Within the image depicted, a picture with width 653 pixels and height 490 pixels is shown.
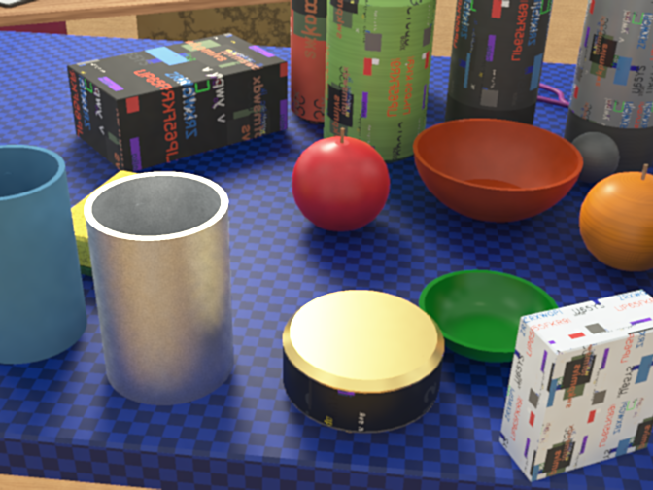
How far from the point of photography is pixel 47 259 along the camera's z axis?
45.6cm

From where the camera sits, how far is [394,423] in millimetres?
433

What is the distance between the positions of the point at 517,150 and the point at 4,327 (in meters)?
0.404

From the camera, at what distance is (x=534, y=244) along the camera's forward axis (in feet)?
1.975

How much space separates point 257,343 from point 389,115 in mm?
256

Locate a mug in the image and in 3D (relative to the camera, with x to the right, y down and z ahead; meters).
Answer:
[12,251], at (-0.161, 0.003, 0.442)

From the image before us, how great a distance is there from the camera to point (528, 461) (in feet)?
1.347

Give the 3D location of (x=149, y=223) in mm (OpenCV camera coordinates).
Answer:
(-96, -12, 469)

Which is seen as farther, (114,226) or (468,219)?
(468,219)

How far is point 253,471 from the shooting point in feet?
1.397

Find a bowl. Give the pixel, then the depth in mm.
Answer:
(482,311), 524 mm

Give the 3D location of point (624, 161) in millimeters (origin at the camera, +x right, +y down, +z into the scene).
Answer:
(240, -67, 696)

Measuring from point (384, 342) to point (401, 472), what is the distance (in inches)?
2.59

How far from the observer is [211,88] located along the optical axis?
0.693m

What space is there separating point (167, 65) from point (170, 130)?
2.47 inches

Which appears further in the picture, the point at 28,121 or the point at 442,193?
the point at 28,121

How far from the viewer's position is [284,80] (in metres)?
0.734

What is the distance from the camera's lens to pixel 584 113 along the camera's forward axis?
0.693 meters

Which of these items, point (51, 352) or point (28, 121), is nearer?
point (51, 352)

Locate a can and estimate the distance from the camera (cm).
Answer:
(361, 361), 43.2 cm

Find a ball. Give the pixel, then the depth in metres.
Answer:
(597, 157), 0.660 metres
